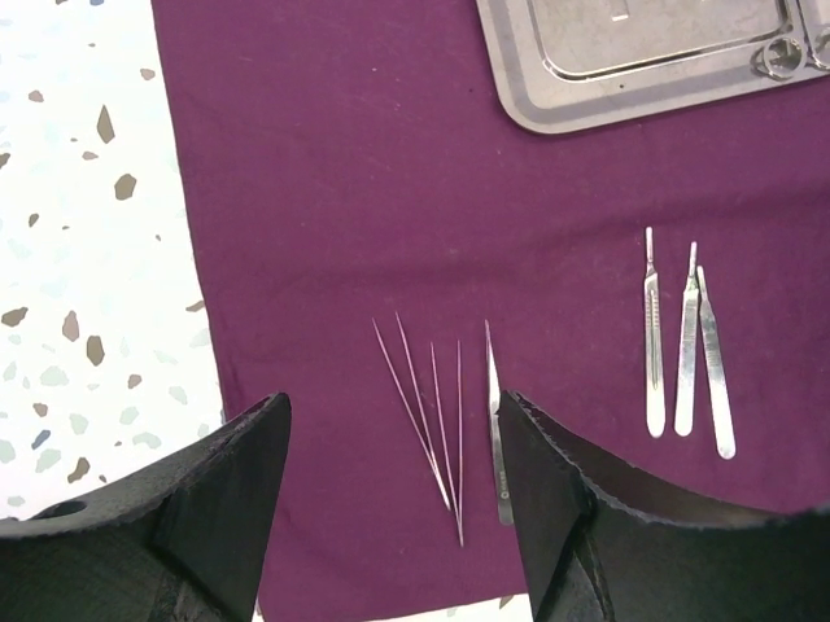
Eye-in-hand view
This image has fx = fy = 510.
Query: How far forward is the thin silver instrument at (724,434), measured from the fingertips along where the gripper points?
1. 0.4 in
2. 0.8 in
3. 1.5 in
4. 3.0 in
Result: 4
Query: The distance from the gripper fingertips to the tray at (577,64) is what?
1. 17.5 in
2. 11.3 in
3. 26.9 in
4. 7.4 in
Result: 2
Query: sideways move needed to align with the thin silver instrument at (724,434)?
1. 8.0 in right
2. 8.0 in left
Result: 1
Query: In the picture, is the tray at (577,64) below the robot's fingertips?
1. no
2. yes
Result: 1
